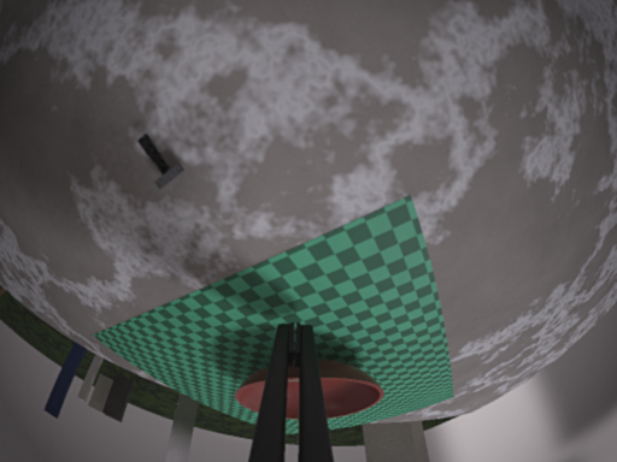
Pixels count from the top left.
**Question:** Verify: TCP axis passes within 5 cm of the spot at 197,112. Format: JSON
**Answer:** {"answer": false}

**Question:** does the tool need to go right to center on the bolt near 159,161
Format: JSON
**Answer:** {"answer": false}

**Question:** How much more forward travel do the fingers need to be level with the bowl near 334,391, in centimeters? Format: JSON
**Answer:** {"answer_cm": 0.9}

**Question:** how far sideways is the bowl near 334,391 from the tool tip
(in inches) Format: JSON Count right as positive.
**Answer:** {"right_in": 1.2}

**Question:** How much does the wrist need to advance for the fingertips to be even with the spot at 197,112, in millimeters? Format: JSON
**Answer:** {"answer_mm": 7}

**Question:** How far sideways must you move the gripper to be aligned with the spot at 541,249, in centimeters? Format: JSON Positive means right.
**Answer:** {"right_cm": 15.8}

